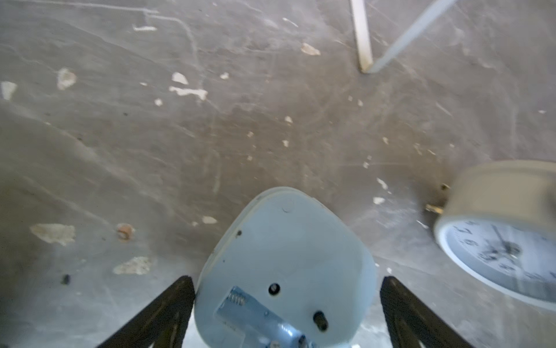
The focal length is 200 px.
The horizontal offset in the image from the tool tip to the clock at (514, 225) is 12.9 cm to the right.
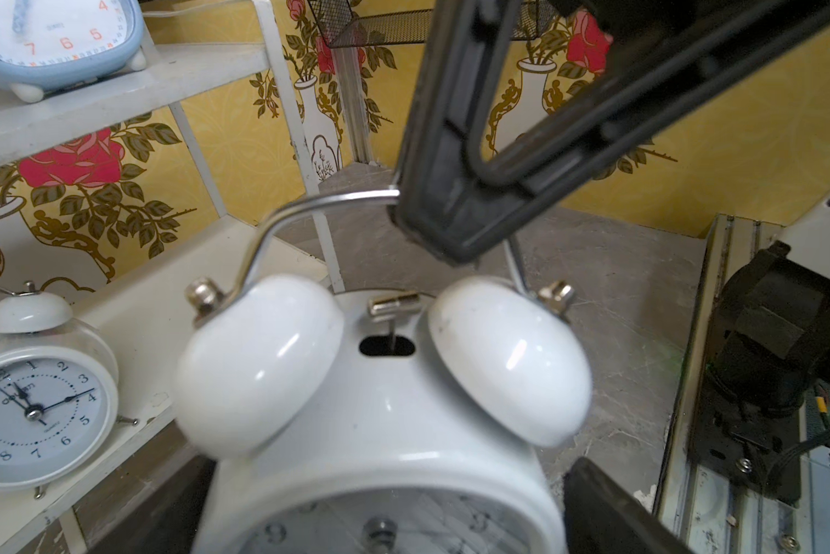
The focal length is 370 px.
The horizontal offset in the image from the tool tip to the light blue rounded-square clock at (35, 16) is 18.1 cm to the left.
